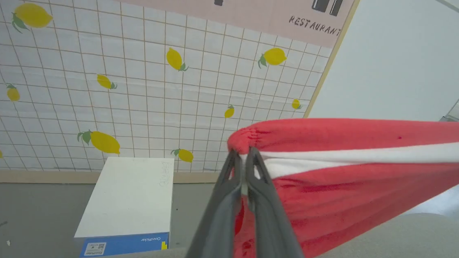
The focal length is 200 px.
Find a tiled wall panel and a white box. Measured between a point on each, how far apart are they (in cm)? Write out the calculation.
Tiled wall panel: pixel (139, 102), depth: about 58.4 cm
White box: pixel (127, 200), depth: about 56.6 cm
Offset across the image: about 28.8 cm
Depth offset = 58.4 - 56.6 = 1.8 cm
Total distance = sqrt(offset across the image^2 + depth offset^2) = sqrt(28.8^2 + 1.8^2) = 28.9 cm
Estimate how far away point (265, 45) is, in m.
0.567
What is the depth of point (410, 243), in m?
0.385
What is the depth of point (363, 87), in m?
0.756
